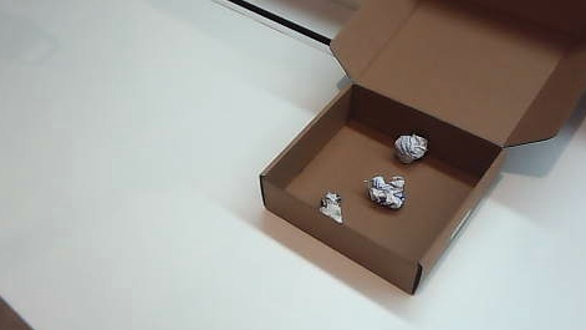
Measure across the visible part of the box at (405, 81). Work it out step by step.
Actual span ~ 24.5 cm
Opposite edges: (334, 38), (510, 145)
Span in the image = sqrt((510 - 334)**2 + (145 - 38)**2) = 206 px
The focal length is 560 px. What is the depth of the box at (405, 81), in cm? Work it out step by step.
Distance = focal length * actual span / span in the image = 560 * 24.5 / 206 = 66.6 cm
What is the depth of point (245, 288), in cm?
62.5
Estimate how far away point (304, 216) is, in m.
0.63
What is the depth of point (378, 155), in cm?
71.6
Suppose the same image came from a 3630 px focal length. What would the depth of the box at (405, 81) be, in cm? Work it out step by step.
Distance = focal length * actual span / span in the image = 3630 * 24.5 / 206 = 431.7 cm
